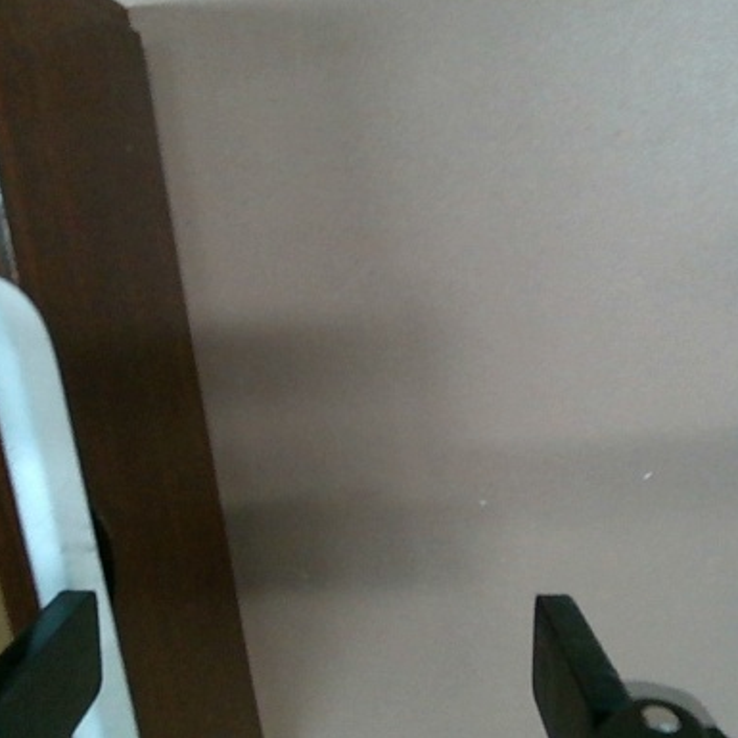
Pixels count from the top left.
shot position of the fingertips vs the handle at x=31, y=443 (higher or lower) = lower
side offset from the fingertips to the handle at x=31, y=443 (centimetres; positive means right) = -5.2
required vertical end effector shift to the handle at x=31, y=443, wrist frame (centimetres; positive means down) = -4.8
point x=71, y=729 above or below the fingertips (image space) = below
